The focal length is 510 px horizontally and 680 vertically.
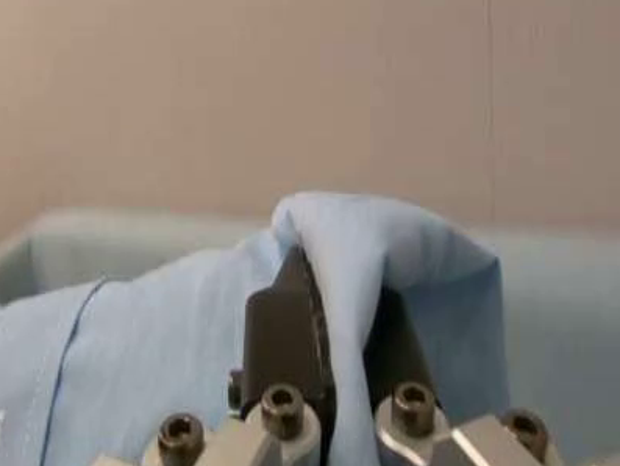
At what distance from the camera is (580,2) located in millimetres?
516

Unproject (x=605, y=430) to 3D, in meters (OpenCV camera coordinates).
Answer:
(0.221, 0.112, 0.391)

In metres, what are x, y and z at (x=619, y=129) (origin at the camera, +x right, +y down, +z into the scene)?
(0.289, -0.072, 0.507)

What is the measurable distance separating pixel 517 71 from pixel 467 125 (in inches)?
2.65

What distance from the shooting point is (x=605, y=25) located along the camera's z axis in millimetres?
505

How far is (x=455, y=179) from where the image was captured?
0.62 meters

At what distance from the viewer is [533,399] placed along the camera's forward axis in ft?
1.40

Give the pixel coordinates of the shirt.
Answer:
[163, 360]

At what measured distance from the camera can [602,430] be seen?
39.3 cm

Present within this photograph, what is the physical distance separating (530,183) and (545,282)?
15.0 cm

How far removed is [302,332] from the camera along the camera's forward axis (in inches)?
4.50

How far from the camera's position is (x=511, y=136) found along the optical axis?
0.58 m

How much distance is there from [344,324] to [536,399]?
371mm

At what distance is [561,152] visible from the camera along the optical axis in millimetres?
543

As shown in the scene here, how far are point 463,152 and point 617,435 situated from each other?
0.30 metres
